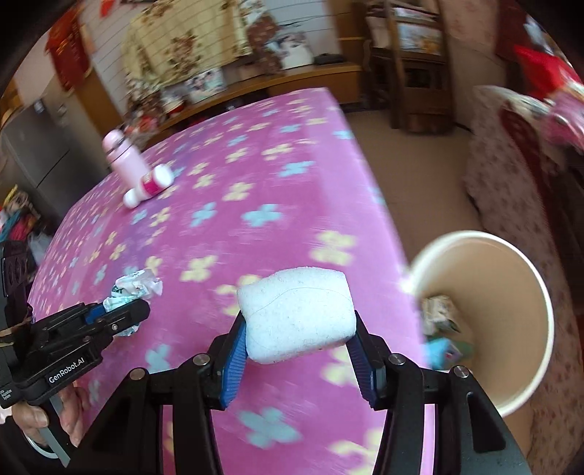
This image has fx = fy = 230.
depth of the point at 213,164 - 14.7 in
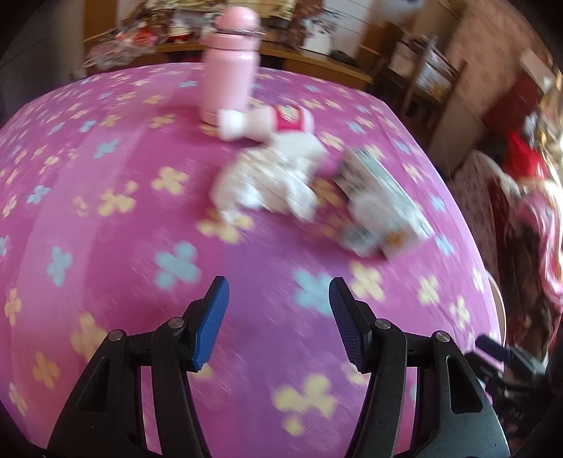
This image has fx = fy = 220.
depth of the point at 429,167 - 14.5 in
